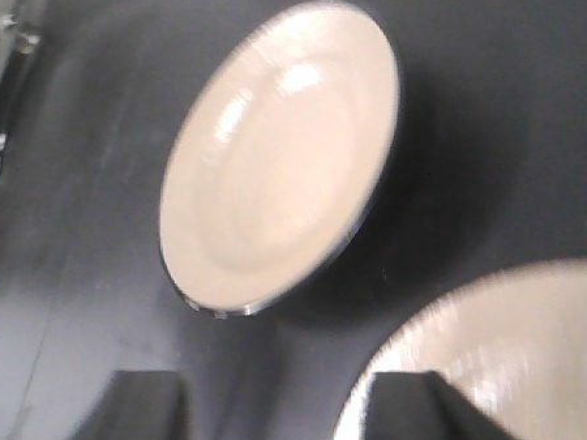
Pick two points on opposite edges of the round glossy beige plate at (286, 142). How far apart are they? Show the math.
Real size ≈ 20.0 cm
Opposite edges: (204, 307), (354, 7)
Size in pixels = sqrt((354 - 204)^2 + (307 - 7)^2) = 335 px
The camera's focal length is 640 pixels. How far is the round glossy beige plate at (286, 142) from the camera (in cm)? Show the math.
Depth = focal length * real size / size in pixels = 640 * 20.0 / 335 = 38.2 cm
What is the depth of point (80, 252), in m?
0.677
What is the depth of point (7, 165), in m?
0.939
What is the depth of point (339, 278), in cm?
40.8
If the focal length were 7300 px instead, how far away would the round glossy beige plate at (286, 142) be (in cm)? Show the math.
Depth = focal length * real size / size in pixels = 7300 * 20.0 / 335 = 435.8 cm
